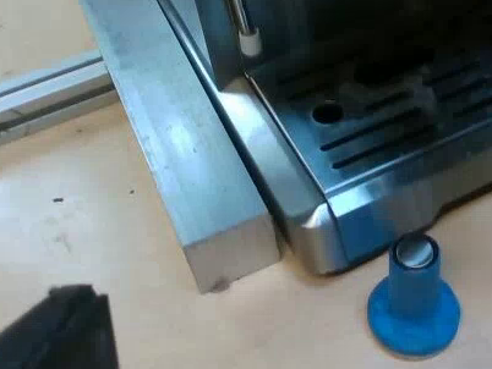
Is the blue tamper nearer the camera than the thick metal bar, or is it the reverse?
the blue tamper

I need the width of the blue tamper. A rough figure will do.
5 centimetres

What's the z-distance of the espresso machine from the camera? A rough figure will do.
50 centimetres

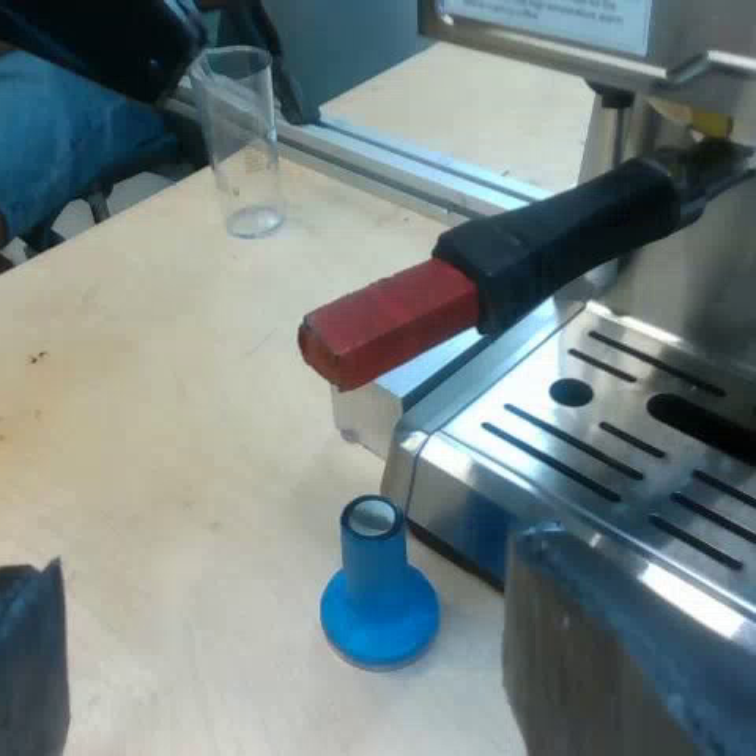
Is the counter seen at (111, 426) nearer the camera than the tamper, or is it the reverse?
the tamper

I need the width of the tamper. A rough figure will do.
4 centimetres

What's the z-distance of the handle from the camera? A rough figure will do.
28 centimetres

